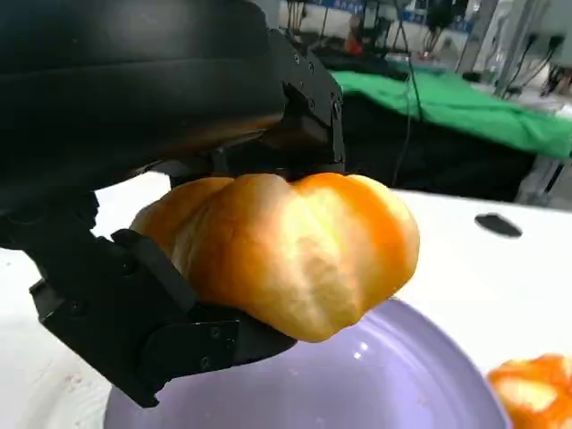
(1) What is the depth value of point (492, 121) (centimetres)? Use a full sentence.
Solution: Point (492, 121) is at a depth of 69.3 cm.
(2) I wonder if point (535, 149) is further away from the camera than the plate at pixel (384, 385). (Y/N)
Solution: Y
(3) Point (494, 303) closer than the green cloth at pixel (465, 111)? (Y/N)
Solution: Y
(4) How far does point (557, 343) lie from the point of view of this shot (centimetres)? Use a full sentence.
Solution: Along the camera's viewing axis, point (557, 343) is 27.9 cm out.
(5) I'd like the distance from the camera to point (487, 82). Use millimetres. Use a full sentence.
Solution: Relative to the camera, point (487, 82) sits at a depth of 1313 mm.
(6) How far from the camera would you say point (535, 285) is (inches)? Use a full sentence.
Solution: Point (535, 285) lies at roughly 13.8 in from the camera.
